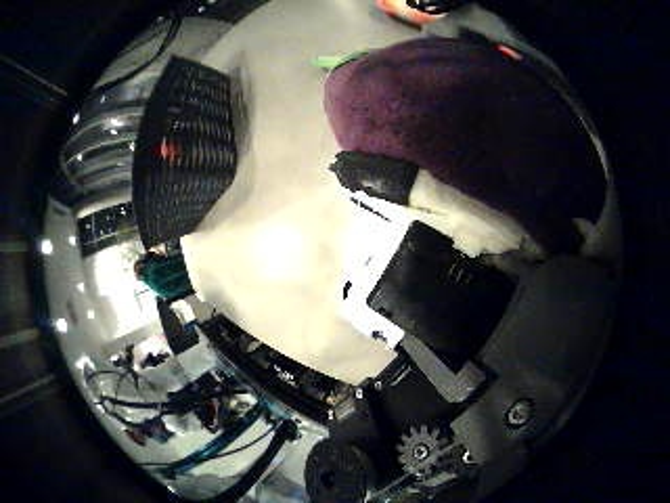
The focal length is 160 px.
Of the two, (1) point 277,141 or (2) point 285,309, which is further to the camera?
(2) point 285,309

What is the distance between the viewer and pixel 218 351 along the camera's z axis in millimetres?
324

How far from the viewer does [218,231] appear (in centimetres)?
25.0

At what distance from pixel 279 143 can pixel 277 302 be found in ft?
0.665

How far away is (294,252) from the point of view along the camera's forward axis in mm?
171

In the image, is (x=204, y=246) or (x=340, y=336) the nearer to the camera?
(x=340, y=336)

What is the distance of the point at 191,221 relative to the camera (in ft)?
0.803

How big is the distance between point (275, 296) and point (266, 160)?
176 mm

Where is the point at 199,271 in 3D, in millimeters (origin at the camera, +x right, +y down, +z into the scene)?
(-387, 69, 370)

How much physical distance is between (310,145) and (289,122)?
0.043 meters

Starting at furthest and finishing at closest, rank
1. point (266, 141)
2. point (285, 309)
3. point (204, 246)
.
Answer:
1. point (204, 246)
2. point (285, 309)
3. point (266, 141)

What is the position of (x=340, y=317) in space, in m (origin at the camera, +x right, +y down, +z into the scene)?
(0.008, 0.076, 0.164)

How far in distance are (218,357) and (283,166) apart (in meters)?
0.559

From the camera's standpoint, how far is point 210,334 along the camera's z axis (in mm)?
382

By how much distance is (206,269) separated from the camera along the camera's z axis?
0.334 m

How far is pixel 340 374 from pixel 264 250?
0.207m

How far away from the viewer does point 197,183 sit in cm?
14.7

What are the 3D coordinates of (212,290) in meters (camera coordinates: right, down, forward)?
(-0.320, 0.113, 0.347)

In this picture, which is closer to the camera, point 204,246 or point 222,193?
point 222,193

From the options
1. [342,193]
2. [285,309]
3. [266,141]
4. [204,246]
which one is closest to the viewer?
[342,193]

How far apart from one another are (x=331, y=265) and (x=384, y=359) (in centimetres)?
12.5

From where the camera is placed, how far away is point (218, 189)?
0.190 meters

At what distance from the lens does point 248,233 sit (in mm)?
204
